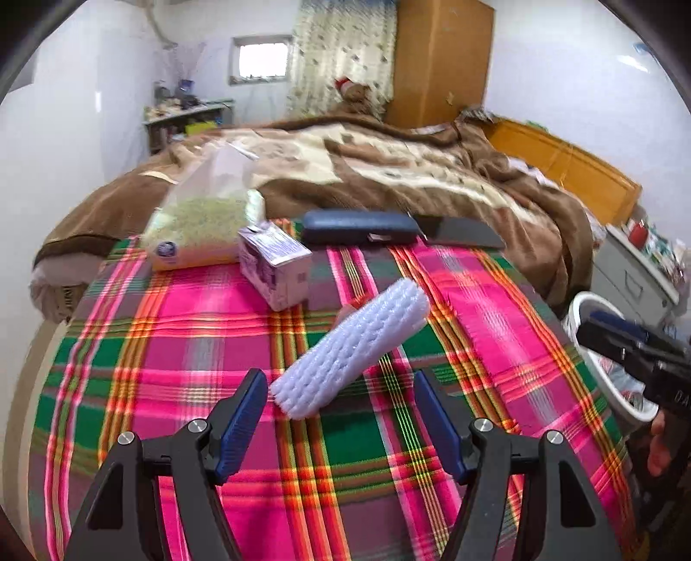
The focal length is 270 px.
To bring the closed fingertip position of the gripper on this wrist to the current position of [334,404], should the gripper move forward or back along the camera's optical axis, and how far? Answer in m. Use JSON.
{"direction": "forward", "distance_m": 0.035}

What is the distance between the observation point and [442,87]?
52.08 inches

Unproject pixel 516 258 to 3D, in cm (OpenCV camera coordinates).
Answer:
(45.1, -11.8, 57.8)

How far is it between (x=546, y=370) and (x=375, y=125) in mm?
1444

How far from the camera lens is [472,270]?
0.292 meters

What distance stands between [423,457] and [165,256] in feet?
0.930

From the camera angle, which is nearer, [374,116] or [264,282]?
[264,282]

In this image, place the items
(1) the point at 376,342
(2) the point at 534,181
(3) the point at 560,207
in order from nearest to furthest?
(1) the point at 376,342, (3) the point at 560,207, (2) the point at 534,181

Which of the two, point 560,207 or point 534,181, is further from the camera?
point 534,181

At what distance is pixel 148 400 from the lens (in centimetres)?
14.3

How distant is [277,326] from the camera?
0.684 ft

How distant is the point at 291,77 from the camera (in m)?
1.646

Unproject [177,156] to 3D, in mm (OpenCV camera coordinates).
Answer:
(-500, -446, 594)

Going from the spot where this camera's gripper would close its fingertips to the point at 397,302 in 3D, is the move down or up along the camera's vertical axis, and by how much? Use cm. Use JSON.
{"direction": "up", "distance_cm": 3.5}

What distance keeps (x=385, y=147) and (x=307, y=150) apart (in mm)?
356

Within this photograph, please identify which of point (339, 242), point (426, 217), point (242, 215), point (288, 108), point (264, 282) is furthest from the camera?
point (288, 108)

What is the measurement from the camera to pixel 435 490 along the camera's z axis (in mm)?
125

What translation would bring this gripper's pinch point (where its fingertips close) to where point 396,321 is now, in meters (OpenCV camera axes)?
(0.030, -0.025, 0.017)

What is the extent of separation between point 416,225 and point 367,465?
27.2 cm

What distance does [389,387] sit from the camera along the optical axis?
0.178 meters

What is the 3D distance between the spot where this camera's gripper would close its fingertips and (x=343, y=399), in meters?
0.048

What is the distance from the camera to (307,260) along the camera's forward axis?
204 millimetres

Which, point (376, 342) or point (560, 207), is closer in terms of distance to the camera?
point (376, 342)

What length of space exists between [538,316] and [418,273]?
0.155 metres

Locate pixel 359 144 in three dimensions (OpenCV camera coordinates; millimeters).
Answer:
(67, -677, 982)

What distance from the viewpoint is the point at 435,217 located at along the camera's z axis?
1.191 feet
